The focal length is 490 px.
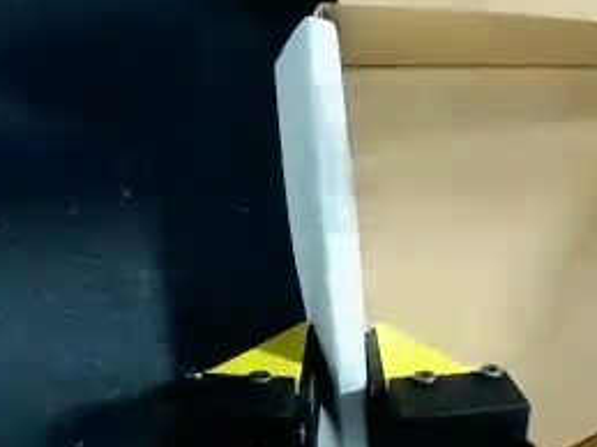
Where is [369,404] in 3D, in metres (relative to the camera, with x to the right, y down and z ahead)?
(0.013, 0.036, 0.090)

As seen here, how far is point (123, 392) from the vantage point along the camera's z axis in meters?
0.111

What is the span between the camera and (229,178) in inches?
4.40

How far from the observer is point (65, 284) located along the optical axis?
0.349ft

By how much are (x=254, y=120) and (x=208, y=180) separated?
1.8 centimetres

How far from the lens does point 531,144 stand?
5.00 inches

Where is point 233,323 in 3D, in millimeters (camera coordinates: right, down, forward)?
(-16, 24, 115)

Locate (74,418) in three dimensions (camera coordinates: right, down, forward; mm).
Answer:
(-58, 52, 109)

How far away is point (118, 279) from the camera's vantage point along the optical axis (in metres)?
0.109

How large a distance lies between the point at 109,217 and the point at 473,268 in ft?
0.309

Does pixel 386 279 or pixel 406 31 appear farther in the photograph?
pixel 386 279

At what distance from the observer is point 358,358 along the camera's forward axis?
9.5 centimetres

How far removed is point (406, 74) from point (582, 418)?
13.4 centimetres

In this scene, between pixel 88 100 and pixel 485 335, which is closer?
pixel 88 100

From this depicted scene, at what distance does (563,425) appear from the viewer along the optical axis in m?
0.142

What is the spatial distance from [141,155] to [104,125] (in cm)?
1.1

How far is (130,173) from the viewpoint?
10.7 centimetres

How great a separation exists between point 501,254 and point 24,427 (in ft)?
0.456

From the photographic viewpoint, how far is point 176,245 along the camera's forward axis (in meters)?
0.111

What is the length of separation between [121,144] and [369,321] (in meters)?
0.074

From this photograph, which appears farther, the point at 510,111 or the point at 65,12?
the point at 510,111
